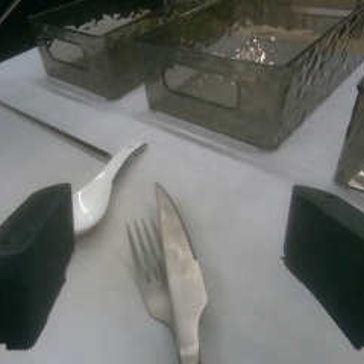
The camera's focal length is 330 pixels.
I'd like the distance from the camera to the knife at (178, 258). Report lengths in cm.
19.8 cm
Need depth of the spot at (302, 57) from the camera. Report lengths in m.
0.252 m
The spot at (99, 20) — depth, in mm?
483 mm
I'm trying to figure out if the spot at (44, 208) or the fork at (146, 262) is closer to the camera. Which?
the spot at (44, 208)
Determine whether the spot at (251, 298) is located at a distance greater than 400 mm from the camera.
no
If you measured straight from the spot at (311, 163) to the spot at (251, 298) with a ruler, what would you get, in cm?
13.3 cm
